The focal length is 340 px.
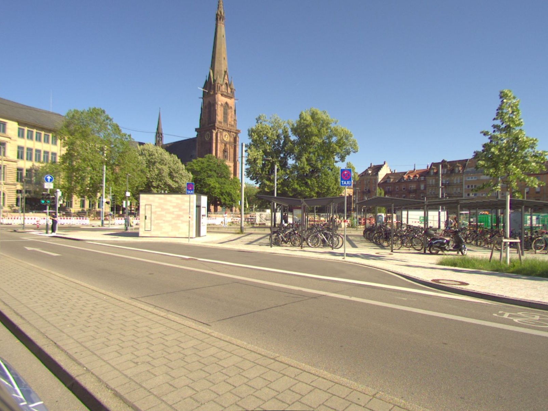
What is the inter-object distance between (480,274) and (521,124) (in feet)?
17.4

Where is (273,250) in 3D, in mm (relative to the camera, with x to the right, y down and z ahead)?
(-27, 2023, 15854)

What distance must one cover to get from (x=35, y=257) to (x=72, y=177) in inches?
2279

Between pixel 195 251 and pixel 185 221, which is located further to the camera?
pixel 185 221

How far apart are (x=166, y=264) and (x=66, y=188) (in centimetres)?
5969

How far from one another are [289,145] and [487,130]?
48.3 m

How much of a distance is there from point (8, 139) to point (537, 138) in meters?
82.3

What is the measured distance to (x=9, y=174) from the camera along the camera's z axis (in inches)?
2641

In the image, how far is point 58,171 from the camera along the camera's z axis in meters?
60.3

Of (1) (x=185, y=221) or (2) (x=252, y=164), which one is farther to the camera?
(2) (x=252, y=164)

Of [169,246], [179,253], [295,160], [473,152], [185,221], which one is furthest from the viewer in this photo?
[295,160]

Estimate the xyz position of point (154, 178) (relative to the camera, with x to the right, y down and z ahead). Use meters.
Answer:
(-24.46, -5.26, 70.38)

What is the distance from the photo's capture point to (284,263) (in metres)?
11.3

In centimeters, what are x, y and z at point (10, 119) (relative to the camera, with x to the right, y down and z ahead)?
(-5086, -1616, 6669)

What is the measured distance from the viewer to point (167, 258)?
12755 mm

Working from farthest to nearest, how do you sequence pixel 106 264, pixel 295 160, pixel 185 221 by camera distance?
pixel 295 160 → pixel 185 221 → pixel 106 264

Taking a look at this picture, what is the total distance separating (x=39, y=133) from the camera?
7361 cm

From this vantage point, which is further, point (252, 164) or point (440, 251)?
point (252, 164)

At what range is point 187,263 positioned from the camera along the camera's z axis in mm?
11214

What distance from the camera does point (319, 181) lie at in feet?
190

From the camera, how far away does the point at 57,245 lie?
18.1 meters

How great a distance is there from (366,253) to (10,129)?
77.7m

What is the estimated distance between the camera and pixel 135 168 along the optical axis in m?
66.1
